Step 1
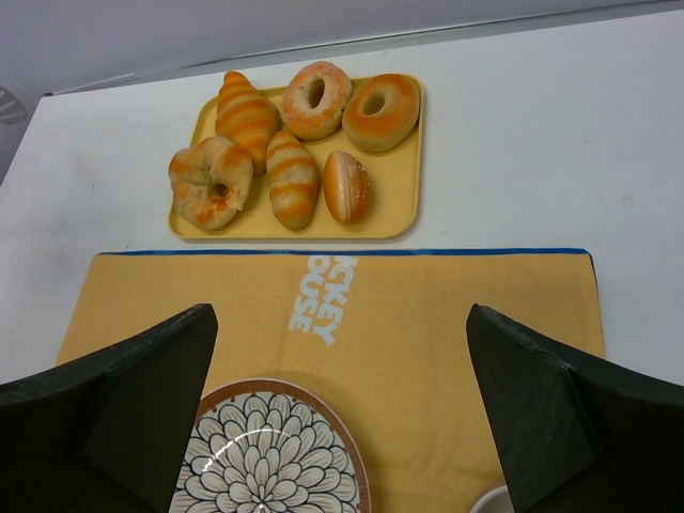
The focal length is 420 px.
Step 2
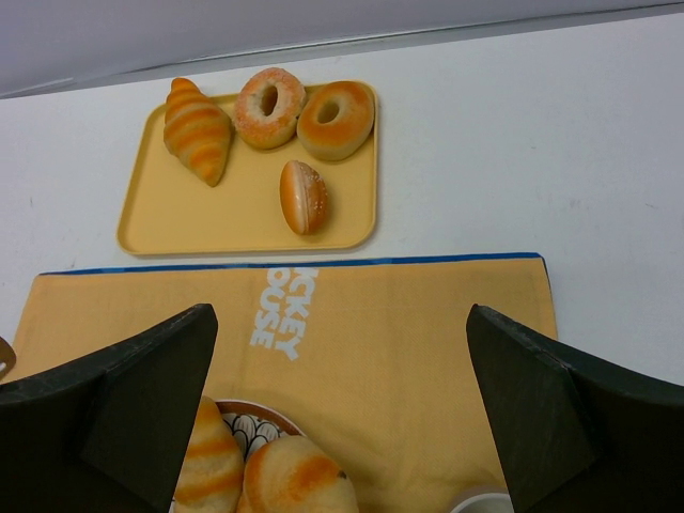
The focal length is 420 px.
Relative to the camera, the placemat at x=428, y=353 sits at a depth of 0.383m.
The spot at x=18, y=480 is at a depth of 0.063m.
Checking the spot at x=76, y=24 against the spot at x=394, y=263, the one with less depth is the spot at x=394, y=263.
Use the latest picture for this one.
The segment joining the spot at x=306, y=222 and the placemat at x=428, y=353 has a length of 0.170m.
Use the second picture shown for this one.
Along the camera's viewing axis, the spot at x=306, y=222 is 0.419m out.
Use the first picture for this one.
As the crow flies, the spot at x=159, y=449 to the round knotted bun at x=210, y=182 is 0.424m.
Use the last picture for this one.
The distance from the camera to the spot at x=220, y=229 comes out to 0.478m.
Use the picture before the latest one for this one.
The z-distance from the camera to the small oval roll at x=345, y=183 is 0.425m.
